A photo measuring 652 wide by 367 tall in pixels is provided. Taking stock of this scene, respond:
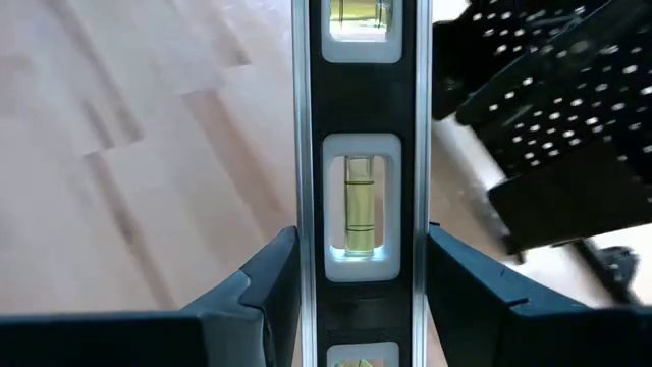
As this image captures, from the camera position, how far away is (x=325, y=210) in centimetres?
9.4

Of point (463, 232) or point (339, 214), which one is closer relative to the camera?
point (339, 214)

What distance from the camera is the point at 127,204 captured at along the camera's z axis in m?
0.232

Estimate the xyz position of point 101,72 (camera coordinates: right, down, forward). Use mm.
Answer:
(-188, -91, 266)

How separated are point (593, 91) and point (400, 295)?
0.373 m

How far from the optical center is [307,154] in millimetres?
92

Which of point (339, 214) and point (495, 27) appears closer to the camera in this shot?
point (339, 214)

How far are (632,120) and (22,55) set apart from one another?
1.756ft

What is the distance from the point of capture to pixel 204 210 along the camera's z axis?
0.256 metres

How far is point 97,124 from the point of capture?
246 millimetres

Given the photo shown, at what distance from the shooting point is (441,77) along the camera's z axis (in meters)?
0.388

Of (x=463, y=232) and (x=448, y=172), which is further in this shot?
(x=448, y=172)

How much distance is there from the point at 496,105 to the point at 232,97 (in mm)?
273

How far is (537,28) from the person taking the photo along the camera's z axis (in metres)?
0.356

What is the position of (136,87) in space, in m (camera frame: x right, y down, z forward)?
(-0.164, -0.082, 0.274)

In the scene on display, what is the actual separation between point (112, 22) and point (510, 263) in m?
0.492

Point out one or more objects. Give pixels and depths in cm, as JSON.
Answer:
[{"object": "long black level", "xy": [359, 122], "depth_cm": 9.2}]

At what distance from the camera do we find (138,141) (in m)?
0.255
